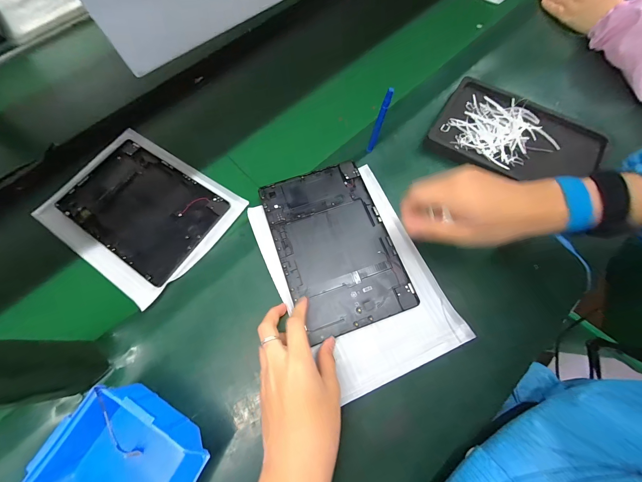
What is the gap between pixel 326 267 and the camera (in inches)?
14.75

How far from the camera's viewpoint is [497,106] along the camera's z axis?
441mm

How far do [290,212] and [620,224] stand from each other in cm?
36.8

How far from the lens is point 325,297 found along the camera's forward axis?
36.0cm

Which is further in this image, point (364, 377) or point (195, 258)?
point (195, 258)

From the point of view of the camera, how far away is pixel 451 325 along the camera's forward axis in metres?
0.336

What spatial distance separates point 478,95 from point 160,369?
62.1 cm

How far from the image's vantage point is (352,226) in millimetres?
391

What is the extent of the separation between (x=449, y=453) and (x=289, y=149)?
1.571 ft

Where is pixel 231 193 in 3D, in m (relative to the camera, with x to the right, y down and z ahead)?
(-0.138, -0.074, 0.420)

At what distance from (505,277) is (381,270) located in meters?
0.174

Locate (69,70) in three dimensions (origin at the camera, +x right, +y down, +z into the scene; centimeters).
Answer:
(-50.2, -34.0, 54.2)

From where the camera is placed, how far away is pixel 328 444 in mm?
235

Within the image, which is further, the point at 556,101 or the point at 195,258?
the point at 556,101

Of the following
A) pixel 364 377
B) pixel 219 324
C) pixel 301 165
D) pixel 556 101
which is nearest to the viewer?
pixel 364 377

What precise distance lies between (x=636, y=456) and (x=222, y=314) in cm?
40.1

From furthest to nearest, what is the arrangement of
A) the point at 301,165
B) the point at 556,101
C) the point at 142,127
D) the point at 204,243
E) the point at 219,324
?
the point at 556,101 → the point at 142,127 → the point at 301,165 → the point at 204,243 → the point at 219,324

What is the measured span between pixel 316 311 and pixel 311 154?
0.258 m

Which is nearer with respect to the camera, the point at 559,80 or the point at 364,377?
the point at 364,377

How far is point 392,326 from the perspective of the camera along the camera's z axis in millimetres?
345

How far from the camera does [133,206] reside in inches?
16.68

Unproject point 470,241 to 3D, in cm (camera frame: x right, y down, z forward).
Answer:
(16.8, 0.0, 30.4)

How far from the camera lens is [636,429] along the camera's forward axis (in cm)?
20.2
